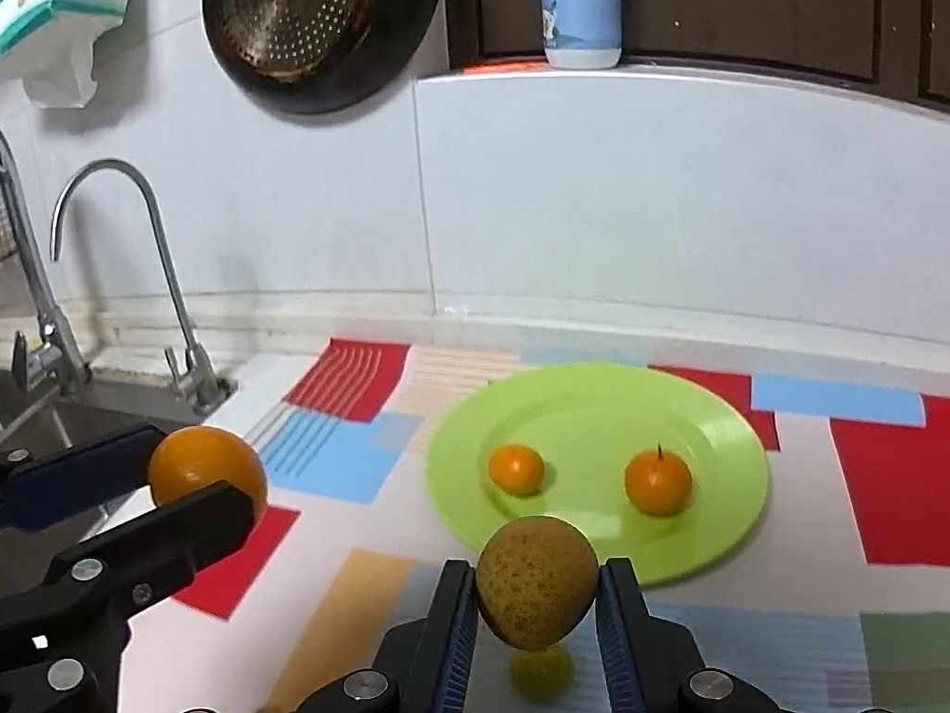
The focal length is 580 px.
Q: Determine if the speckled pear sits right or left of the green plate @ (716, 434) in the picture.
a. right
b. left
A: b. left
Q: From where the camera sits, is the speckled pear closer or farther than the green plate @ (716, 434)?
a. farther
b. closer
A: b. closer
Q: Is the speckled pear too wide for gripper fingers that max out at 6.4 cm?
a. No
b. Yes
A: a. No
